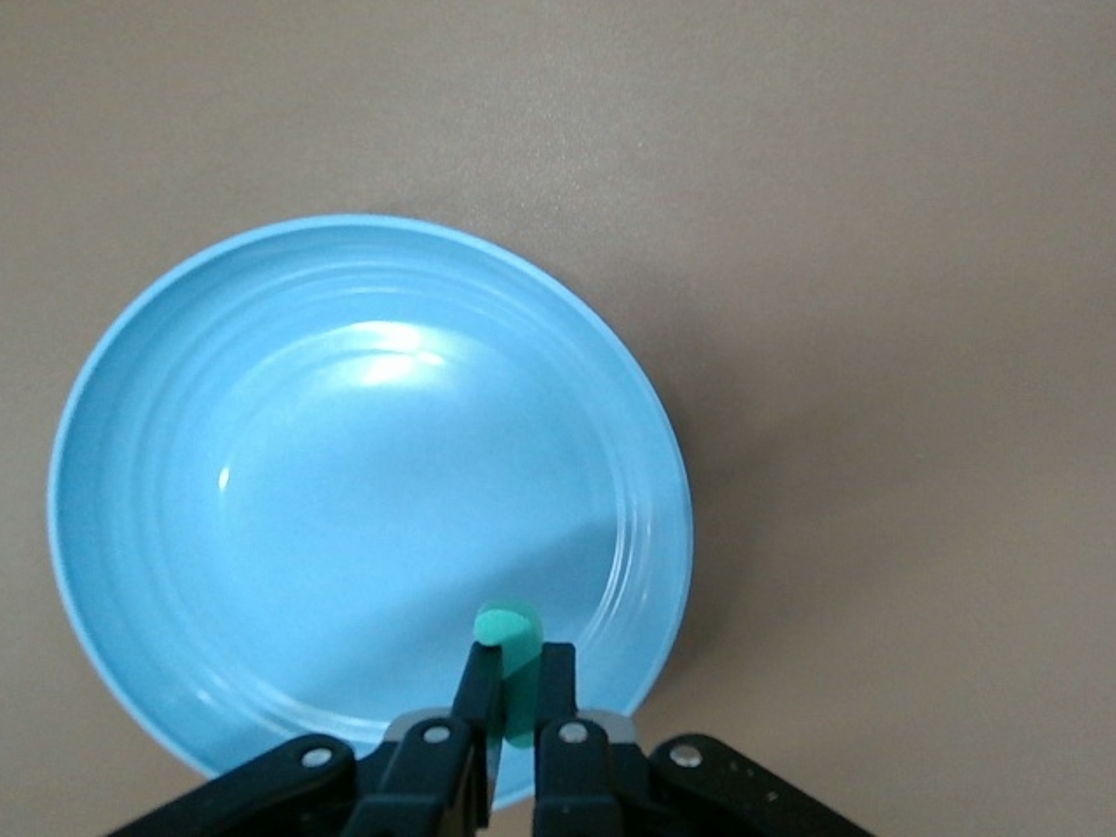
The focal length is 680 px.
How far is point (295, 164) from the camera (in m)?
0.21
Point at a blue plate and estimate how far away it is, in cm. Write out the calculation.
Position in the image: (354, 431)
Edge pixels: (49, 529), (671, 435)
Size in pixels = sqrt((671 - 49)^2 + (529 - 435)^2) = 629 px
Real size: about 19.2 cm
Distance from the camera = focal length * real size / size in pixels = 680 * 19.2 / 629 = 20.8 cm
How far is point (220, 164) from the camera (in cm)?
20.9
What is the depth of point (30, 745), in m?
0.25
